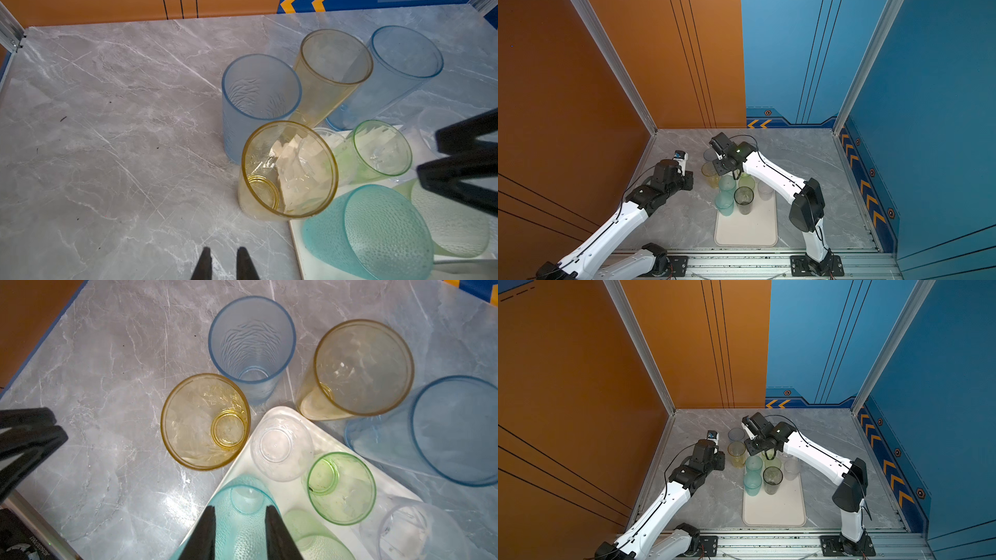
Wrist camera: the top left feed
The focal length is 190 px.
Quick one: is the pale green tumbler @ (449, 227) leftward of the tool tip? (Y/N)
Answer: N.
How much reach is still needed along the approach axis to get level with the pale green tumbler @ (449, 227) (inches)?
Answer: 2.9 in.
